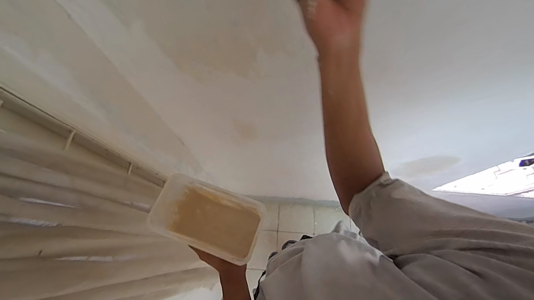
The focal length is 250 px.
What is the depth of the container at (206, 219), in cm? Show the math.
Endpoints: (156, 199), (256, 239)
True size ≈ 22.7 cm
Size in pixels = √((256 - 156)² + (239 - 199)²) = 108 px
Depth = focal length · true size / size in pixels = 250 · 22.7 / 108 = 52.5 cm
